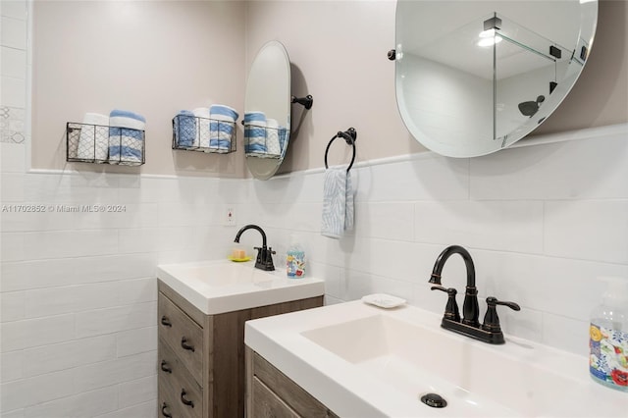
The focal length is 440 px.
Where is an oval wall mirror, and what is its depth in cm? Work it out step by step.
Position in the image: (267, 111)
Opposite edges: (262, 179), (272, 40)
Apparent size = sqrt((272 - 262)^2 + (179 - 40)^2) = 139 px
Actual size ≈ 70.4 cm
Distance = focal length * actual size / apparent size = 440 * 70.4 / 139 = 222.8 cm
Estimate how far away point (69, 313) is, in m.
2.020
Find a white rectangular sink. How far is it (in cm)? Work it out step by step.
Position in the image: (234, 286)
Opposite edges: (157, 276), (324, 291)
Apparent size = sqrt((324 - 157)^2 + (291 - 276)^2) = 168 px
Actual size ≈ 67.4 cm
Distance = focal length * actual size / apparent size = 440 * 67.4 / 168 = 176.5 cm
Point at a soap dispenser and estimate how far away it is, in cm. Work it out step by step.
Position in the image: (295, 260)
Opposite edges: (293, 236), (295, 278)
Apparent size = sqrt((295 - 293)^2 + (278 - 236)^2) = 42 px
Actual size ≈ 17.7 cm
Distance = focal length * actual size / apparent size = 440 * 17.7 / 42 = 185.4 cm
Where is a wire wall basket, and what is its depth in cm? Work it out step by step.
Position in the image: (104, 144)
Opposite edges: (66, 140), (144, 149)
Apparent size = sqrt((144 - 66)^2 + (149 - 140)^2) = 79 px
Actual size ≈ 36.2 cm
Distance = focal length * actual size / apparent size = 440 * 36.2 / 79 = 201.6 cm
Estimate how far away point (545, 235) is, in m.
1.181
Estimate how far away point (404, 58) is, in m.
1.506
